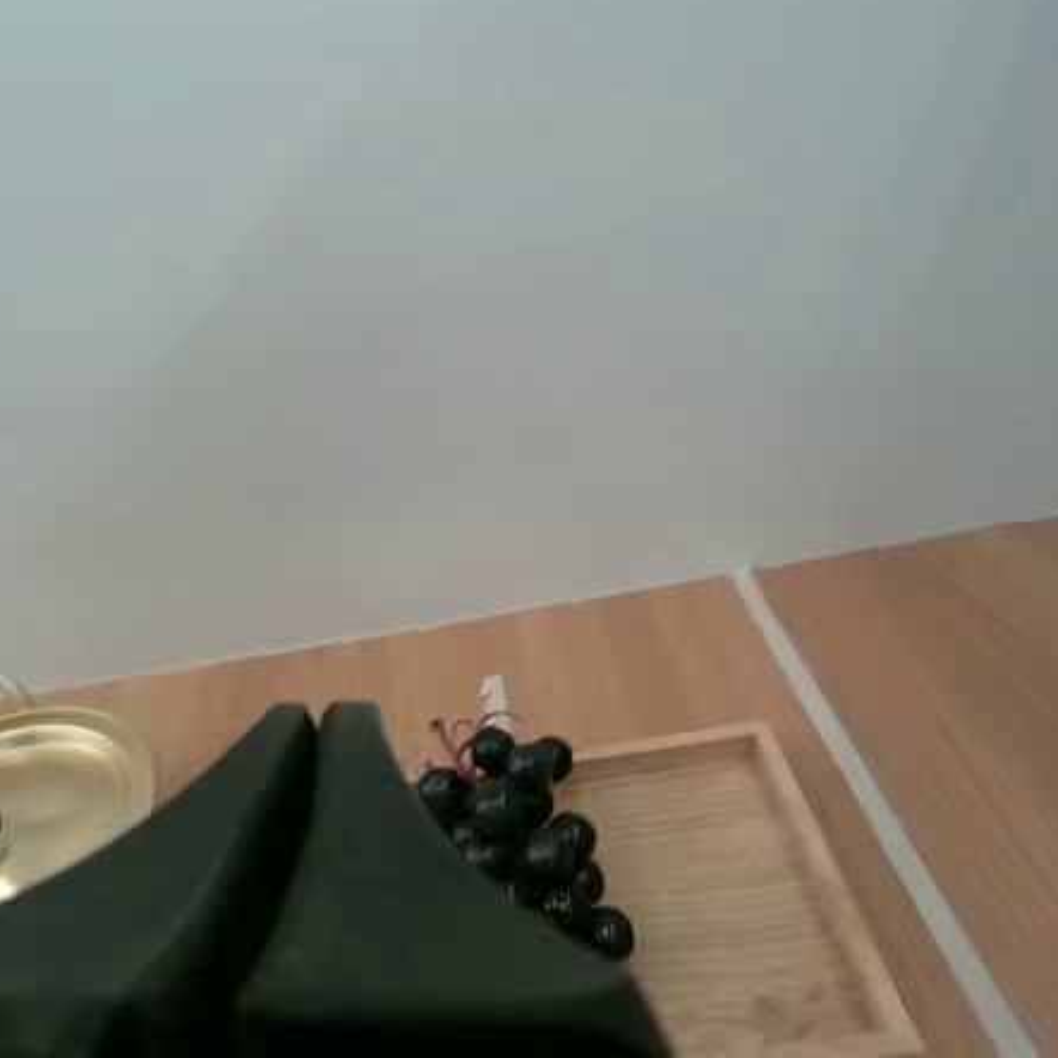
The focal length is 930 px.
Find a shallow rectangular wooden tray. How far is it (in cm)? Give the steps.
Location: (757, 963)
Edges: (635, 957), (834, 864)
Span in the image = √((834 - 635)² + (957 - 864)²) = 220 px
Actual span ≈ 8.8 cm
Distance from the camera = focal length · actual span / span in the image = 930 · 8.8 / 220 = 37.2 cm
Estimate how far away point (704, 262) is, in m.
0.48
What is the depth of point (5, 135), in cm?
43.9
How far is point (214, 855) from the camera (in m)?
0.07
